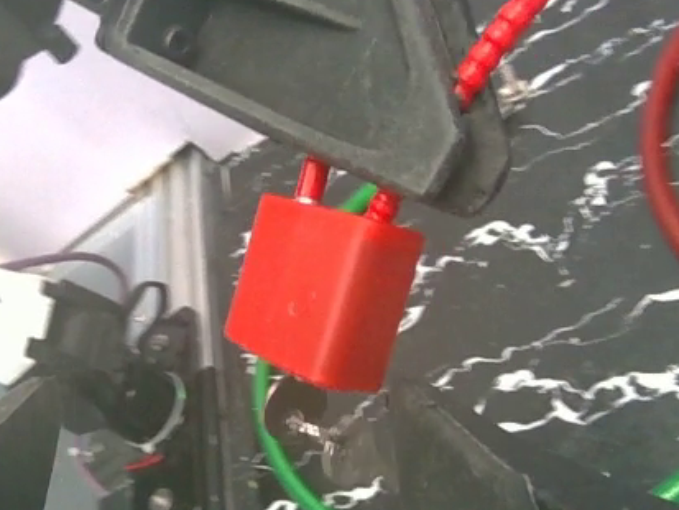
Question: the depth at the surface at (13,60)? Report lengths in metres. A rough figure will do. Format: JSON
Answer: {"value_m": 0.24}

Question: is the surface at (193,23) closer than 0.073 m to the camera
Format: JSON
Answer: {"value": false}

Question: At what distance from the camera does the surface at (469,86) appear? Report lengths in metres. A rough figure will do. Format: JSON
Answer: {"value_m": 0.12}

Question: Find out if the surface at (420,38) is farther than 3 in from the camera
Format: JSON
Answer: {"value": true}

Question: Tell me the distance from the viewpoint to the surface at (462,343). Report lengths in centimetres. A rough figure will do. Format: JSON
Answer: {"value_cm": 44}

